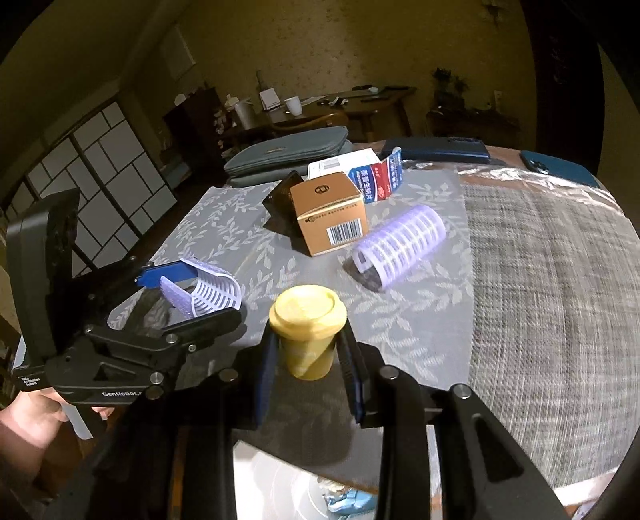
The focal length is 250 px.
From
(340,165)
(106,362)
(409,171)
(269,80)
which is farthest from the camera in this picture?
(269,80)

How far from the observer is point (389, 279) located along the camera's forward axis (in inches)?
6.41

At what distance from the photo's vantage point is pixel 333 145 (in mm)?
314

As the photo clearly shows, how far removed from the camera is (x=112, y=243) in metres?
2.18

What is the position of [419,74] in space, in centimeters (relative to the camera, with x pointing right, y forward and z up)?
(73.7, 113.0, 130.0)

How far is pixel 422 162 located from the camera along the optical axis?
0.28 m

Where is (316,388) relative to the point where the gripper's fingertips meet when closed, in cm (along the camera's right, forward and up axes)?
(0.4, 1.5, -3.9)

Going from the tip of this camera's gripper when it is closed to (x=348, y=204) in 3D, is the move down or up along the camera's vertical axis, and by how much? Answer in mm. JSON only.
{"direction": "up", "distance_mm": 88}

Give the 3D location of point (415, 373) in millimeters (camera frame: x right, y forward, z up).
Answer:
(64, 130, -63)

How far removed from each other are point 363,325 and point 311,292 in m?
0.07

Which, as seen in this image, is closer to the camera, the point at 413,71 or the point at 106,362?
the point at 106,362

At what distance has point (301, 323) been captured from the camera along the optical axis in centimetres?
9.9

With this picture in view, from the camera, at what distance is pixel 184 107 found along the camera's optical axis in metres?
2.09

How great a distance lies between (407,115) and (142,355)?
1.92 metres

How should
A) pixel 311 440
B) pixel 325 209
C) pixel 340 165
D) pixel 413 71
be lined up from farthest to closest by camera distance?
pixel 413 71
pixel 340 165
pixel 325 209
pixel 311 440

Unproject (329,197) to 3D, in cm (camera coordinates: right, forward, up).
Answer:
(1.7, 19.5, 5.8)

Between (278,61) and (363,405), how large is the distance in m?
2.39

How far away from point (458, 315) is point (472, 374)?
0.04 meters

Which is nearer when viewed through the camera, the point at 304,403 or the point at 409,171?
the point at 304,403

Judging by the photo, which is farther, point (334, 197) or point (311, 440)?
point (334, 197)

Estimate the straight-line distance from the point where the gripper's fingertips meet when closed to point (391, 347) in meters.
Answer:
0.06

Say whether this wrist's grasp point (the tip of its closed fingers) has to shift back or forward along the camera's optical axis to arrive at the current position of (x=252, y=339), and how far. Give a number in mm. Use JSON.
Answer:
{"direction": "forward", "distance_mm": 57}

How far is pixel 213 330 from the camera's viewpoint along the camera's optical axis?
0.13 m

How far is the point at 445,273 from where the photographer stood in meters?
0.17

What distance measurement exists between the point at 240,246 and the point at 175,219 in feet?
8.83

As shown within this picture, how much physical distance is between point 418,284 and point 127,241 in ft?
10.31

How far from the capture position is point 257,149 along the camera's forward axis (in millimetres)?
410
